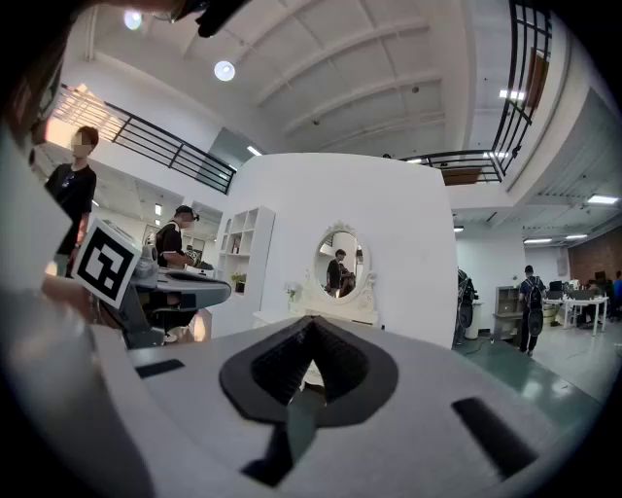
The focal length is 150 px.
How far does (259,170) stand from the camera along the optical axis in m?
2.675

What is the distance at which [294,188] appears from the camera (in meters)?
1.868

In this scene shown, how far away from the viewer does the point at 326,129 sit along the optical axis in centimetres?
426.2

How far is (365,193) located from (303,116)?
473.6 cm

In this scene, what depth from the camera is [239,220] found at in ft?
6.903

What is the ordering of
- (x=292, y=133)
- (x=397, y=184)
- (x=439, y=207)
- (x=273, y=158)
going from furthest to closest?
(x=292, y=133)
(x=273, y=158)
(x=397, y=184)
(x=439, y=207)

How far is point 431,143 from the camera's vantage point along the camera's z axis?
3.435 metres

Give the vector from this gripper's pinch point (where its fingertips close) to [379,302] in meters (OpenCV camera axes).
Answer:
(0.503, 0.378, 0.896)

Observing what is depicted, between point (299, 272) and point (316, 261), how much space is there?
22.9cm

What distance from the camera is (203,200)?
9.508ft

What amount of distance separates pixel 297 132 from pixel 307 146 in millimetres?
651

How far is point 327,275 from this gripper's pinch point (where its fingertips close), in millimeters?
1217

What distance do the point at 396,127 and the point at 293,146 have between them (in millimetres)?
3766

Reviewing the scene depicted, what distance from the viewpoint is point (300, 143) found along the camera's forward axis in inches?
192.35

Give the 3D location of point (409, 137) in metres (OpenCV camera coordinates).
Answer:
(3.184, -3.543, 3.675)

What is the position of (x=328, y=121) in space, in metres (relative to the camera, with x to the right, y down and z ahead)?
(0.479, -4.058, 3.953)

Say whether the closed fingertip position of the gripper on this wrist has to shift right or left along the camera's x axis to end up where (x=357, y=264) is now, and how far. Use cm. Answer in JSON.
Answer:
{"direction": "right", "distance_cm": 36.5}

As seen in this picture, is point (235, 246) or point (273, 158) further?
point (273, 158)

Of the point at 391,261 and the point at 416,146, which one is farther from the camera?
the point at 416,146

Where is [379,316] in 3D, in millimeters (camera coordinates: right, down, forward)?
(492, 536, 971)

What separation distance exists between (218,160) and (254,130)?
5.897 ft

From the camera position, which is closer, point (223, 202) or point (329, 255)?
point (329, 255)

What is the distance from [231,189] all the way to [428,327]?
4359 mm

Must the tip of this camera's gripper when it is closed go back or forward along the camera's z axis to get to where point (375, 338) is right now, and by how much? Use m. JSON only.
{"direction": "back", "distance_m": 0.035}

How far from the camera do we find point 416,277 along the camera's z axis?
905 mm

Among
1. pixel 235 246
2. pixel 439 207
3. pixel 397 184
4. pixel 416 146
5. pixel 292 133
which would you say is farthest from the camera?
pixel 292 133

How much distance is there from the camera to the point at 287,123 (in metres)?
4.295
